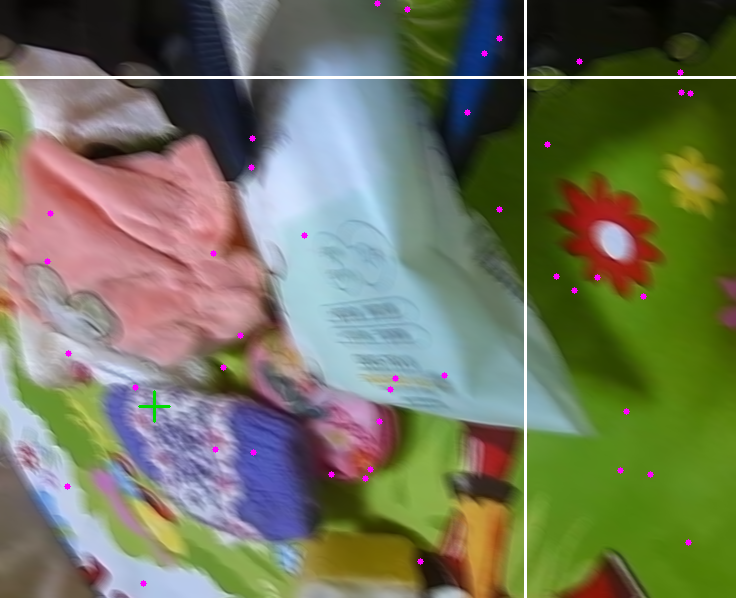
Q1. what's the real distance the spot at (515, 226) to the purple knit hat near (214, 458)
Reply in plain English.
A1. Between the spot at (515, 226) and the purple knit hat near (214, 458), the distance is 6.0 in.

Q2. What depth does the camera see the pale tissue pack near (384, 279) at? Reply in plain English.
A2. Measured from the camera, the pale tissue pack near (384, 279) is 3.8 in away.

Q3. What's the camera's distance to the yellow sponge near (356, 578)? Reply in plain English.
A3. Seen from the camera, the yellow sponge near (356, 578) lies at a depth of 7.2 in.

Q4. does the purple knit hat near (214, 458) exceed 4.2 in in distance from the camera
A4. Yes.

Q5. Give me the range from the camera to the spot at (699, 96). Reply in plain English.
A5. In this image, the depth of the spot at (699, 96) is roughly 3.6 in.

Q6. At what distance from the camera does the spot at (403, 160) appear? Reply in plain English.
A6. Seen from the camera, the spot at (403, 160) lies at a depth of 3.6 in.

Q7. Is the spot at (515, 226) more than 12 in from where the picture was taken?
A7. No.

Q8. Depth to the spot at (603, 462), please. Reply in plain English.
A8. Along the camera's viewing axis, the spot at (603, 462) is 5.3 in out.

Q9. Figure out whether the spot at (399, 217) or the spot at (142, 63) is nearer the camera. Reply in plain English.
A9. Of the spot at (142, 63) and the spot at (399, 217), the shallower in depth is the spot at (142, 63).

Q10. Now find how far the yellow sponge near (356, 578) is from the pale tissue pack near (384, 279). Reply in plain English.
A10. As the crow flies, the pale tissue pack near (384, 279) to the yellow sponge near (356, 578) is 5.8 in.

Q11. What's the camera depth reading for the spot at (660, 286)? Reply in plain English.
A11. The spot at (660, 286) lies at roughly 4.4 in from the camera.

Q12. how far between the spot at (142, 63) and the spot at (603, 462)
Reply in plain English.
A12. The spot at (142, 63) and the spot at (603, 462) are 6.2 in apart.

